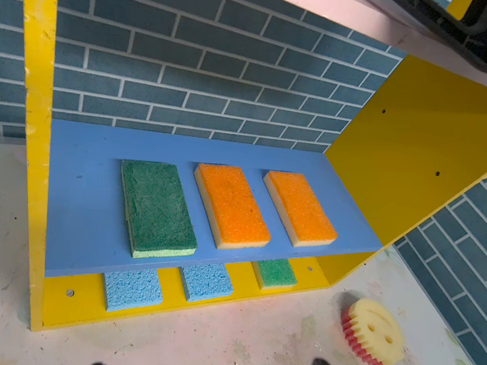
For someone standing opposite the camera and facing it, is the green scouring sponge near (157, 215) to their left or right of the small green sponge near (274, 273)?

right

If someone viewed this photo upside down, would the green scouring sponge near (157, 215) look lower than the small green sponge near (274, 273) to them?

yes

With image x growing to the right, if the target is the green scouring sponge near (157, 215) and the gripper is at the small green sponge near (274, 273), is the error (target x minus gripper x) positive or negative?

negative

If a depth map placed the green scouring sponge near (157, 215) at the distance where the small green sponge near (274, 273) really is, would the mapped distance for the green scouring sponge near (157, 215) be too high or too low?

too high

